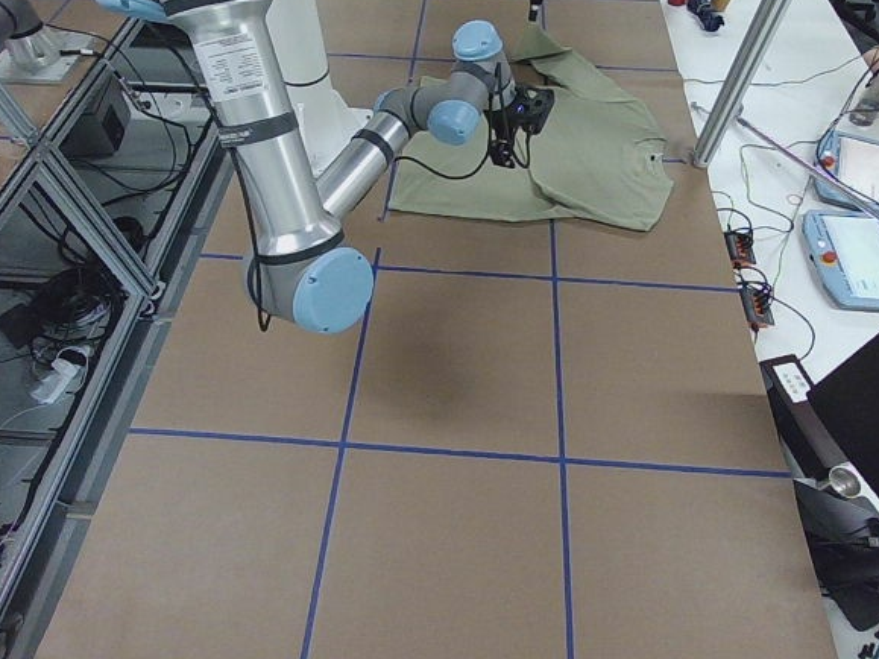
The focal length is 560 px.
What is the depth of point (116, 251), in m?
1.921
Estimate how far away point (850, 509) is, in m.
1.016
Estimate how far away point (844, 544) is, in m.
0.983
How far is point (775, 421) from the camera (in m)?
1.074
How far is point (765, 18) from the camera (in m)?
1.114
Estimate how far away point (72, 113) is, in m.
1.658
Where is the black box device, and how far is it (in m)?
(114, 126), 2.504 m
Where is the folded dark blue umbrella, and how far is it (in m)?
(697, 3), 2.034 m
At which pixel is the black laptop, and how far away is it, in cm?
(867, 428), 90.1 cm
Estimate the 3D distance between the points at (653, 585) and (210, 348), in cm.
91.2
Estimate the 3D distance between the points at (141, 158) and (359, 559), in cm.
223.7
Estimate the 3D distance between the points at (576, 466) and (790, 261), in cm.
82.9
